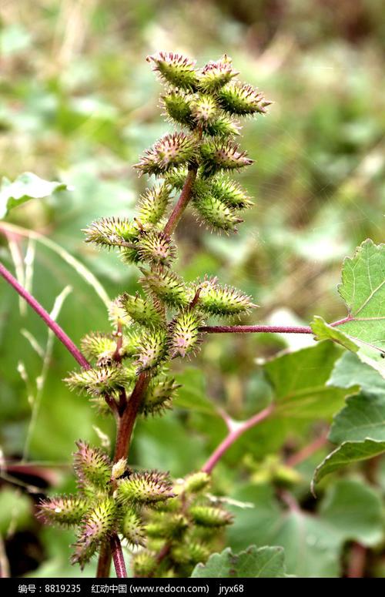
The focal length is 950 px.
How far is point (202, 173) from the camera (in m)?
0.303
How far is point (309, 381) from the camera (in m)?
0.415
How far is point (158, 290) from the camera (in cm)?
29.6
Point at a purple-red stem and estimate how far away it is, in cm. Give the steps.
Pixel: (266, 328)
Opposite edges: (199, 330), (352, 319)
Size in the image = sqrt((352 - 199)**2 + (330 - 319)**2) = 153 px
True size ~ 4.8 cm
Depth = focal length * true size / size in the image = 950 * 4.8 / 153 = 29.8 cm
